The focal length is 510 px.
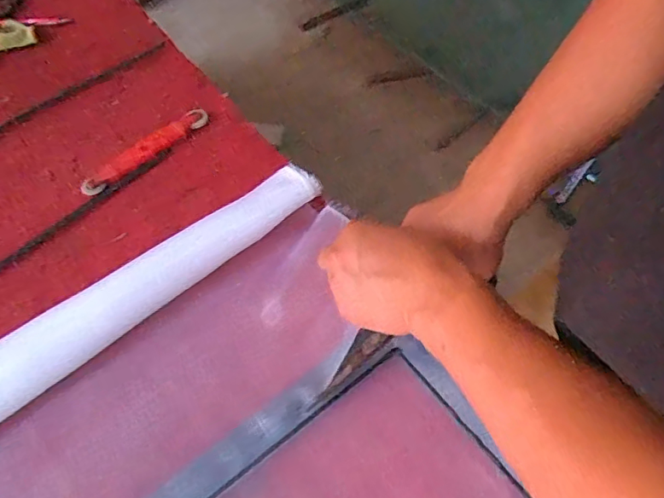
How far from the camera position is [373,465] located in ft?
1.572

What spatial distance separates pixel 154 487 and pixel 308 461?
5.65 inches

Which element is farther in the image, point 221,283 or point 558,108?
point 221,283

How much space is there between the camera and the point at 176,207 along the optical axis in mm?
662

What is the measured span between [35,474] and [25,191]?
366mm

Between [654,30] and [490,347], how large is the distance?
0.860 ft

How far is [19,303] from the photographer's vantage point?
2.001 feet

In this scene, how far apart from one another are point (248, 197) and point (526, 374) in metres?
0.397

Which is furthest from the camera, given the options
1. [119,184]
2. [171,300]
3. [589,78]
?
[119,184]

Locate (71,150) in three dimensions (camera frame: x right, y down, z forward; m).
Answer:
(-0.361, -0.136, 0.703)

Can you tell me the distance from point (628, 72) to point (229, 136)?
504mm

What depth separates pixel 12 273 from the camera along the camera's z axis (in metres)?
0.614

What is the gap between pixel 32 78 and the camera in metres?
0.854

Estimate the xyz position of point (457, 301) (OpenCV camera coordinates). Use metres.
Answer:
(0.087, 0.036, 0.351)

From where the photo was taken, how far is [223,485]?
1.520 ft

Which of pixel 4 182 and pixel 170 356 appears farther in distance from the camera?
pixel 4 182

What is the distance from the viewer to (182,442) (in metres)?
0.490

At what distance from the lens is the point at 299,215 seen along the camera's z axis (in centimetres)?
60.4

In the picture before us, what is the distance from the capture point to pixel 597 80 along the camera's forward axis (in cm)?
39.3

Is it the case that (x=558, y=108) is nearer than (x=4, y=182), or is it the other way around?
(x=558, y=108)

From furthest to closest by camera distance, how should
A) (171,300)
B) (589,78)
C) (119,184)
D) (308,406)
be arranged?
(119,184) > (171,300) > (308,406) > (589,78)

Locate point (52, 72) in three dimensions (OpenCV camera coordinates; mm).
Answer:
(-479, -302, 871)

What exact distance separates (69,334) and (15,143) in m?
0.320
